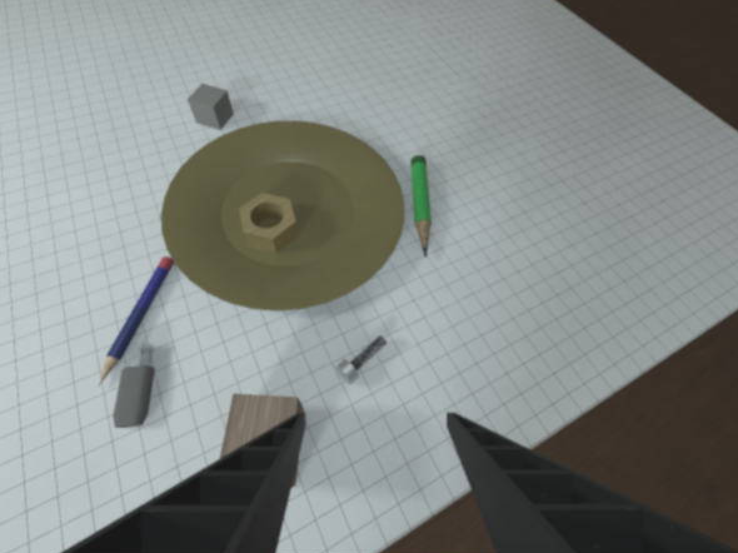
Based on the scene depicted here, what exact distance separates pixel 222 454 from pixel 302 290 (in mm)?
112

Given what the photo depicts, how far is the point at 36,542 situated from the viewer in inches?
7.22

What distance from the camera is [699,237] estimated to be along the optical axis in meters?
0.325

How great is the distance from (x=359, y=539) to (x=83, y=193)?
0.326 m

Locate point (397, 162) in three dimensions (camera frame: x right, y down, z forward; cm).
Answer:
(2.6, -10.8, 33.5)

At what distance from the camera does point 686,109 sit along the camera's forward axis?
1.364ft

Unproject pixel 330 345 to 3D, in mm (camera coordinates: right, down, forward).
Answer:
(-27, 48, 247)

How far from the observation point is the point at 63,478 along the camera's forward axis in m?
0.197

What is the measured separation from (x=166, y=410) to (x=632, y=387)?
1.460 metres

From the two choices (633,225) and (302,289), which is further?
(633,225)

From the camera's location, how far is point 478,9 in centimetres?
48.5

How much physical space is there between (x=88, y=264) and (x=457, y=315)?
27.6cm

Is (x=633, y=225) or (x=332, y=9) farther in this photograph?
(x=332, y=9)

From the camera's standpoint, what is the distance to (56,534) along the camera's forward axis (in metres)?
0.186

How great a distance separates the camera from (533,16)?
1.600 ft

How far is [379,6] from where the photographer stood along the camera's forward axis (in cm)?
46.6

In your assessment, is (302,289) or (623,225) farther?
(623,225)
